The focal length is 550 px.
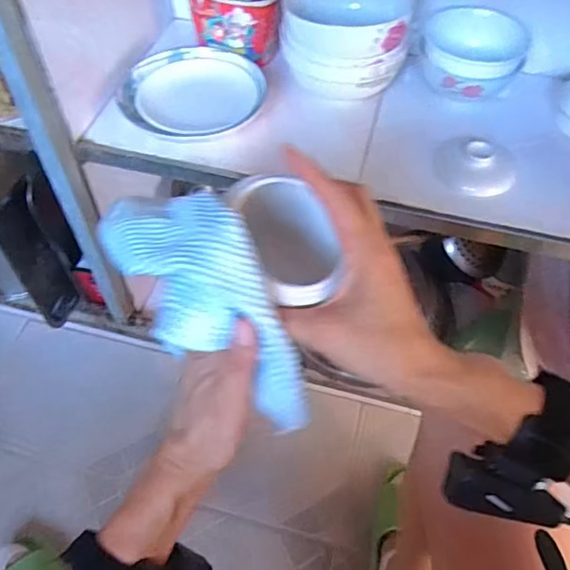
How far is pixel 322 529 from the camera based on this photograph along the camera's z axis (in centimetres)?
86.9

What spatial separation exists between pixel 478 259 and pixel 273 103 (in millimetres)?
411

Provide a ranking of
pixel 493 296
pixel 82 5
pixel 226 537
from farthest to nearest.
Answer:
pixel 493 296, pixel 226 537, pixel 82 5

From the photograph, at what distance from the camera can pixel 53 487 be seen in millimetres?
922

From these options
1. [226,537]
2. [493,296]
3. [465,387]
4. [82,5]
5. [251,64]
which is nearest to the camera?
[465,387]

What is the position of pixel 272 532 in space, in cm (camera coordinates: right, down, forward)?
(-2.0, 39.3, 86.7)

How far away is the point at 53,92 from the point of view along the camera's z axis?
60.1cm

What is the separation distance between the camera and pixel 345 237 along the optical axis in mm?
340

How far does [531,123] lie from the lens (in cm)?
71.0

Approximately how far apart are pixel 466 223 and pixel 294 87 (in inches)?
10.88

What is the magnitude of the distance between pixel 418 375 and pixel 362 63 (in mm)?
443

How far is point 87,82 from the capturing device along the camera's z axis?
0.661m

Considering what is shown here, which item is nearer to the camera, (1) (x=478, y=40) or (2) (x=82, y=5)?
(2) (x=82, y=5)

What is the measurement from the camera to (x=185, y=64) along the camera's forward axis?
709mm

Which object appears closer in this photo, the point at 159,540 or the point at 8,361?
the point at 159,540

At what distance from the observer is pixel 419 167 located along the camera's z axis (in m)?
0.633

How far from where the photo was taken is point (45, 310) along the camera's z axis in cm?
83.7

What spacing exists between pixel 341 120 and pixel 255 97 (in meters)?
0.111

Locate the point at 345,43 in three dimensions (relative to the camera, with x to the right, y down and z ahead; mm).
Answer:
(70, -279, 632)

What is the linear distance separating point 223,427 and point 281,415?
0.151 feet

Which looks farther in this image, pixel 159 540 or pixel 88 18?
pixel 88 18

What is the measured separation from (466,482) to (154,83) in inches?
22.92

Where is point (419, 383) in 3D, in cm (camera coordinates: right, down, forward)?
(7.9, 5.8, 32.2)
